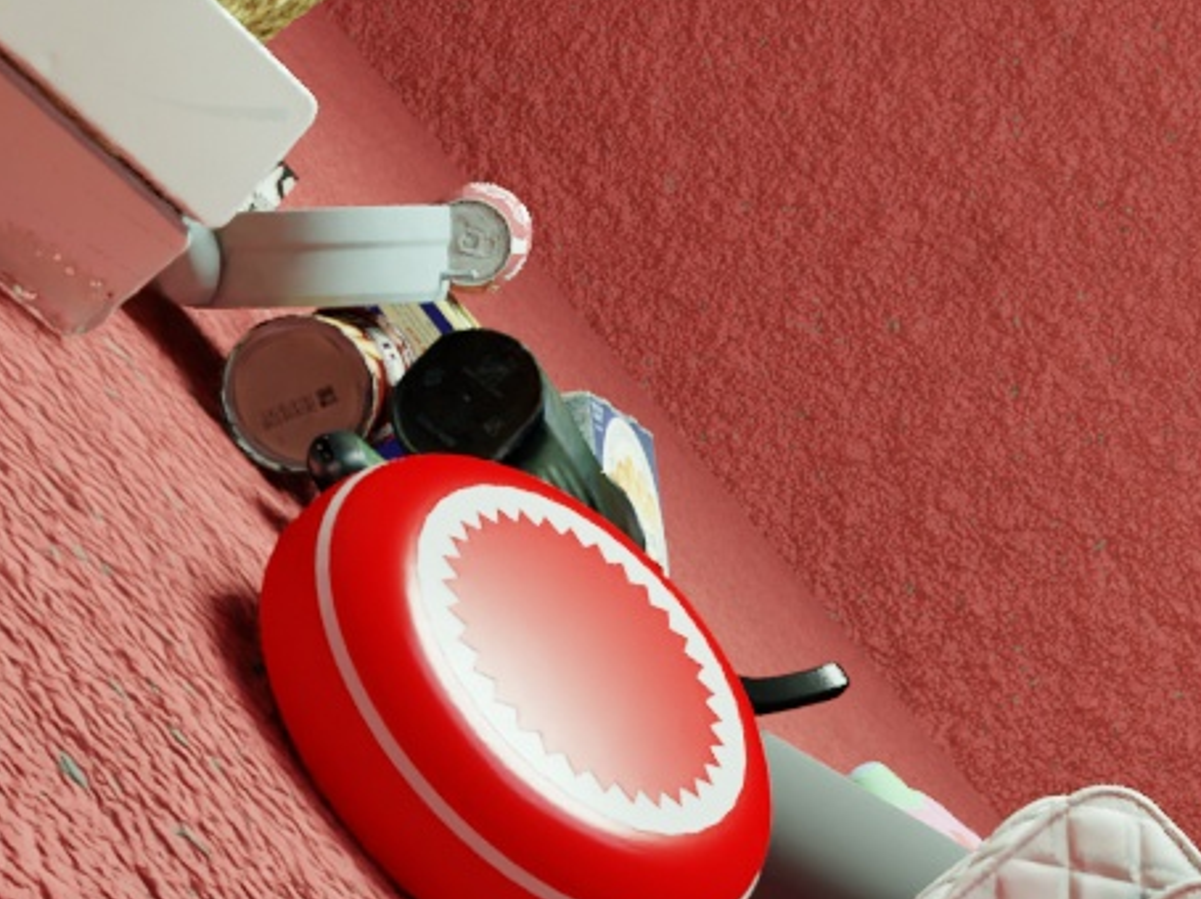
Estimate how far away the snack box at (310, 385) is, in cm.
109.5
